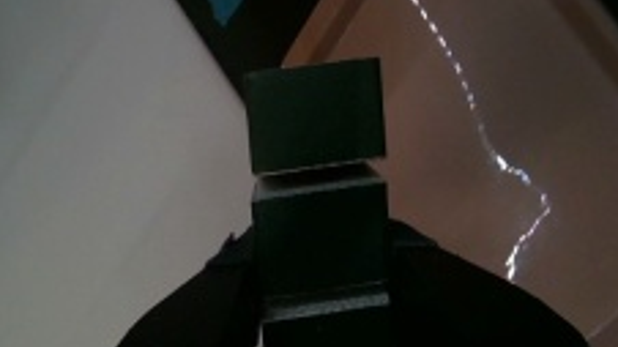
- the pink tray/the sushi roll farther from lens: The pink tray
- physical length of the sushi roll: 3.6 centimeters
